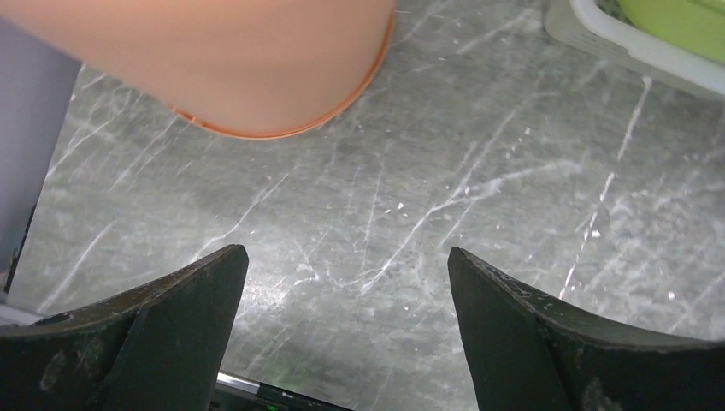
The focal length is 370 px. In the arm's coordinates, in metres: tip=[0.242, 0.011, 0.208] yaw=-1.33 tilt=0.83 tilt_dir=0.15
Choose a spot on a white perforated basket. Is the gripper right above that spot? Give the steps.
White perforated basket: pixel (595, 30)
Going straight down, the gripper lands at: (335, 212)
Error right in the image ≈ 0.177 m
Error up in the image ≈ 0.136 m
Image right, in the arm's axes = (cos(yaw), sin(yaw)) = (cos(-1.33), sin(-1.33)) = (0.238, -0.971)
Image up, in the arm's axes = (-sin(yaw), cos(yaw)) = (0.971, 0.238)
Move = error right * image right + error up * image up = 0.177 * (0.238, -0.971) + 0.136 * (0.971, 0.238) = (0.174, -0.139) m
Target = tip + move = (0.242, 0.011) + (0.174, -0.139) = (0.416, -0.128) m
Distance to move = sqrt(0.174^2 + (-0.139)^2) = 0.223 m
Lined up (within 0.02 m)? 0.223 >= 0.02, so no
